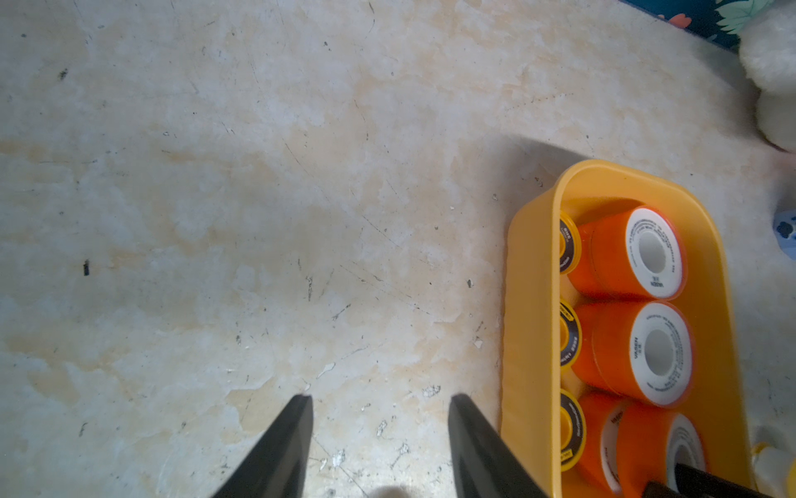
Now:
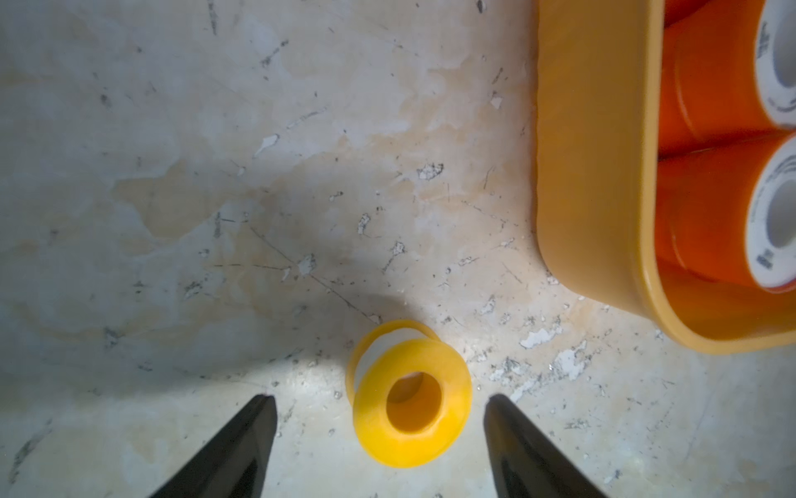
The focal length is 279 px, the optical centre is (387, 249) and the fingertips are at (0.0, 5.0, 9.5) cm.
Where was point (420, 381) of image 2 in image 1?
out of view
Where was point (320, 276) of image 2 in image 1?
[346, 468]
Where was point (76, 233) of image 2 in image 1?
[197, 426]
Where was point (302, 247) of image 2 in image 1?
[337, 444]
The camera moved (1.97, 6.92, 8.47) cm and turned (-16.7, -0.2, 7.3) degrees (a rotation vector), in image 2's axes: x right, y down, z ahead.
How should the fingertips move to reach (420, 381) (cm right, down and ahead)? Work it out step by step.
Match in image 1: out of view, so can't triangulate
Depth by eye ≈ 13.8 cm
Right of the camera ≈ 1.7 cm
Down from the camera ≈ 6.1 cm
From the fingertips = (right, down, depth) − fingertips = (1.7, 6.1, 13.8) − (0.0, 5.0, 9.5) = (1.7, 1.1, 4.3) cm
If I closed now, would that point be between the fingertips? no
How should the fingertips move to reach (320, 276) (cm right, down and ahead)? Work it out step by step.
Match in image 1: (346, 468)
Lens distortion: small, but non-square pixels can throw off triangulation
Depth by eye ≈ 13.6 cm
Right of the camera = (x − centre x) × depth / focal length = (320 − 387) × 13.6 / 279 = -3.3 cm
Down from the camera = (y − centre y) × depth / focal length = (276 − 249) × 13.6 / 279 = 1.3 cm
From the fingertips = (right, down, depth) − fingertips = (-3.3, 1.3, 13.6) − (0.0, 5.0, 9.5) = (-3.3, -3.7, 4.1) cm
If I closed now, would that point be between the fingertips? no
